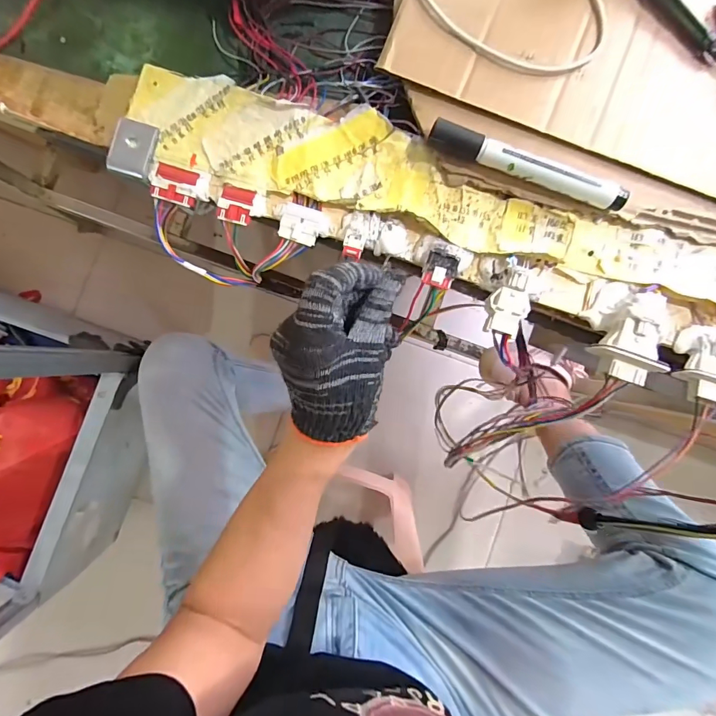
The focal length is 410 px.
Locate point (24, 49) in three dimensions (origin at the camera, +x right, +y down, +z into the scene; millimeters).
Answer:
(-260, -241, 289)

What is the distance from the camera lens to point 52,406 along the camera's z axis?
0.811m

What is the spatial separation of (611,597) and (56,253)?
135.3cm

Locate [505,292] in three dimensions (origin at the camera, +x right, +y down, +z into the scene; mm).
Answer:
(95, -44, 274)

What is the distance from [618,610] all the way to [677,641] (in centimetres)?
5.0

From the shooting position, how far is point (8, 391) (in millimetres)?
828

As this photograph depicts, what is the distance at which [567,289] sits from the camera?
11.53 inches

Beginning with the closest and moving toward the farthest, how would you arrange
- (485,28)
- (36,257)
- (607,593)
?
(485,28), (607,593), (36,257)

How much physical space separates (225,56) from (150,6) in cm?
7.0

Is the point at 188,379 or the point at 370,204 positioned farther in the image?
the point at 188,379

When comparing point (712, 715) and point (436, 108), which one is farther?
point (712, 715)

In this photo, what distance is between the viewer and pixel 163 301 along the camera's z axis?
3.535 feet

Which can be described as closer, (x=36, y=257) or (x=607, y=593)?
(x=607, y=593)

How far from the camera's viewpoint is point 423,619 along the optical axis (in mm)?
498

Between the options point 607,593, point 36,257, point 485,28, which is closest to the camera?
point 485,28

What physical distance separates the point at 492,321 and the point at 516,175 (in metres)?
0.098

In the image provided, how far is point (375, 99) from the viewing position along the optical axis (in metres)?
0.288

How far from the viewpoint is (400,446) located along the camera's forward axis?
44.12 inches

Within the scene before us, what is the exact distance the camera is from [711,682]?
1.464 ft

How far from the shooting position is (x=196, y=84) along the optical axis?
0.902ft

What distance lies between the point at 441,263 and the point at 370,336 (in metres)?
0.070

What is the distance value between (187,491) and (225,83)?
1.506 feet

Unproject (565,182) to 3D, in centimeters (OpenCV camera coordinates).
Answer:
(13.2, -11.4, 26.7)
